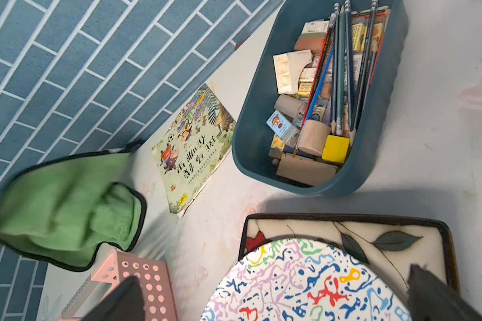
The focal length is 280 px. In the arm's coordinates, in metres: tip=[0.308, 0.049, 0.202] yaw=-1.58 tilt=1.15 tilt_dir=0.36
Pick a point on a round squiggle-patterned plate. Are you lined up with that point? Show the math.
Round squiggle-patterned plate: pixel (301, 307)
Spot straight below the gripper: (428, 300)
Error right in the picture ≈ -0.099 m
Error up in the picture ≈ -0.005 m
Picture right, in the arm's axes = (cos(yaw), sin(yaw)) = (cos(-1.58), sin(-1.58)) = (-0.009, -1.000)
Picture up, in the arm's axes = (-sin(yaw), cos(yaw)) = (1.000, -0.009)
Move = error right × picture right + error up × picture up = -0.099 × (-0.009, -1.000) + (-0.005) × (1.000, -0.009) = (-0.004, 0.099) m
Goal = tip + move = (0.308, 0.049) + (-0.004, 0.099) = (0.304, 0.148) m
Length of the move = √((-0.004)² + 0.099²) = 0.099 m
Lined up (within 0.02 m)? 0.099 ≥ 0.02, so no
